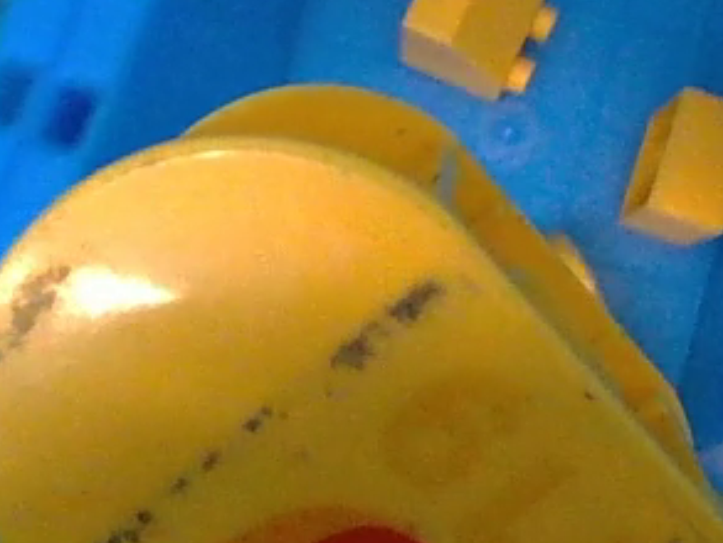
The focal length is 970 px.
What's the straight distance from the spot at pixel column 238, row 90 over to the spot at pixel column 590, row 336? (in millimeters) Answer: Around 153 millimeters.
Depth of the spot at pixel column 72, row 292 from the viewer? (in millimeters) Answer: Depth: 62 millimeters.
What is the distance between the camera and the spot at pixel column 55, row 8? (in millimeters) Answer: I'd estimate 155 millimeters.
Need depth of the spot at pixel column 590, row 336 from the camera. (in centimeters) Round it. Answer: I'd estimate 8 centimeters.
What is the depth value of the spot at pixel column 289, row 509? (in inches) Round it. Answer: 3 inches from the camera.
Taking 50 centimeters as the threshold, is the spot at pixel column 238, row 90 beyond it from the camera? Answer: no
